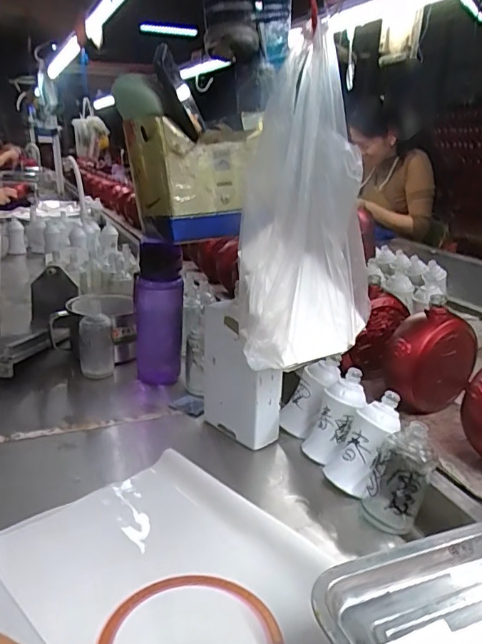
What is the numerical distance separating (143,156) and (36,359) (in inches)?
16.84

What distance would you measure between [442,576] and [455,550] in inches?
1.05

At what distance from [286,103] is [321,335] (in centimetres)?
23.7

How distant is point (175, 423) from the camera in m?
0.71

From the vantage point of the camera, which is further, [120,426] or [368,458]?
[120,426]

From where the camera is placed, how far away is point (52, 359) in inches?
34.22

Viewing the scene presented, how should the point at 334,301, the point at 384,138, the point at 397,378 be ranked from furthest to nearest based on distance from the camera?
the point at 384,138 → the point at 397,378 → the point at 334,301

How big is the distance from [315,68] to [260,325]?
0.26 metres

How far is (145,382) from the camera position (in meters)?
0.82

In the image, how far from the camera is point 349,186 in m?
0.52

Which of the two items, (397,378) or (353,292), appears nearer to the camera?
(353,292)

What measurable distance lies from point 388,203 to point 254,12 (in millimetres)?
1651

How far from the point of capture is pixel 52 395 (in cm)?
81.8

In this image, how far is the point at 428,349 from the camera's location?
66.0 cm

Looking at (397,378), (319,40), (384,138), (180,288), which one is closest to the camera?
(319,40)

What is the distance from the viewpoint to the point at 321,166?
51.2 cm

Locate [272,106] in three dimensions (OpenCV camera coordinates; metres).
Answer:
(0.031, -0.213, 0.511)

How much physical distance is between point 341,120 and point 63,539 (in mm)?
512

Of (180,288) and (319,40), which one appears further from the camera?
(180,288)

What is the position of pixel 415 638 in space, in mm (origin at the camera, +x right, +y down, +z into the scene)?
(119, 215, 352)

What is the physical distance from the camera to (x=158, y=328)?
0.82 meters

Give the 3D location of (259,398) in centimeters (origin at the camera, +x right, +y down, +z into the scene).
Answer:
(2.2, 9.4, 63.6)

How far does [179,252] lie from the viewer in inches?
30.89
